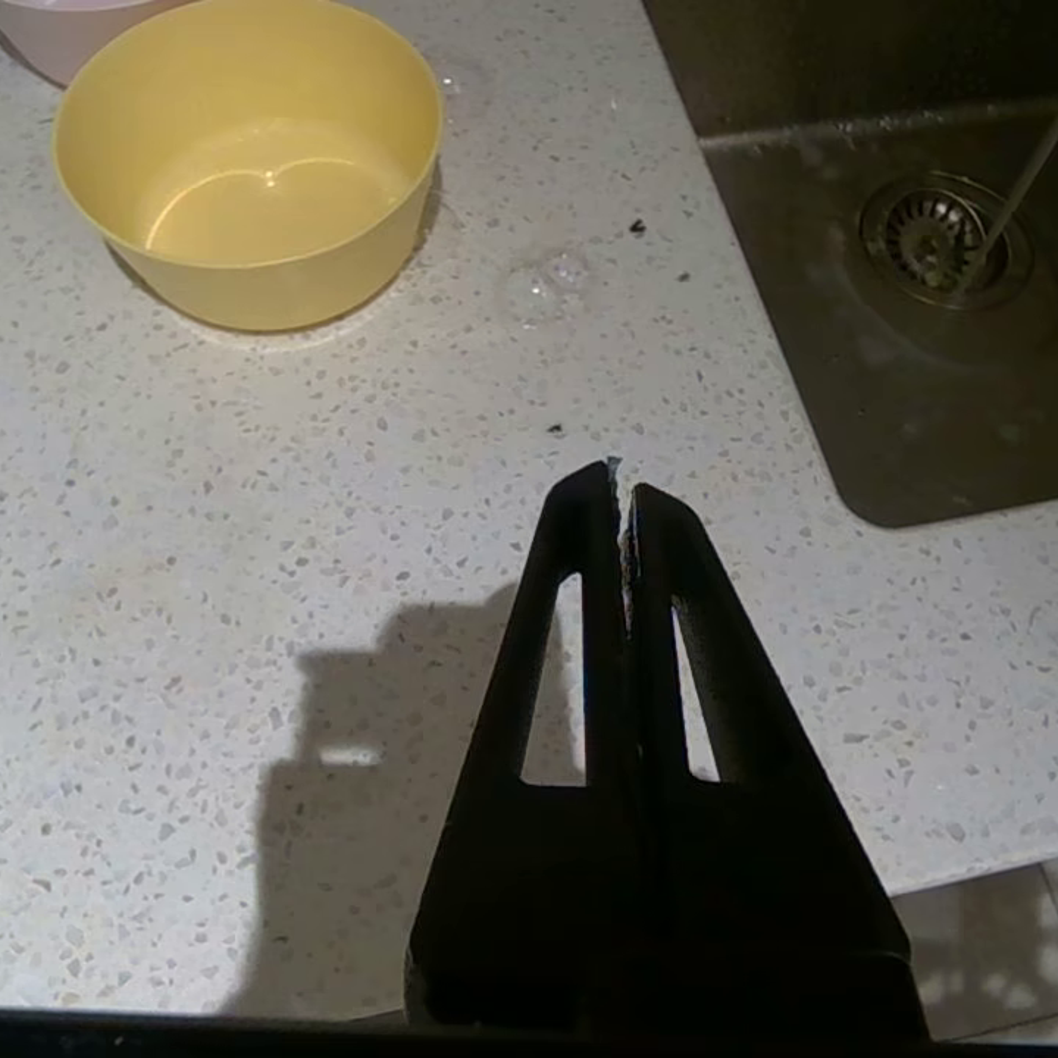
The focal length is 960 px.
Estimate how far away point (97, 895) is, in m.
0.244
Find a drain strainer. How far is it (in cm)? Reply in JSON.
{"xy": [932, 215], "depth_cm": 65.5}
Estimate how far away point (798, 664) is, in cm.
28.1
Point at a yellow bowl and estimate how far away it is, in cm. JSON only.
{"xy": [253, 112], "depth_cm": 36.4}
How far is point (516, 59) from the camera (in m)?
0.390
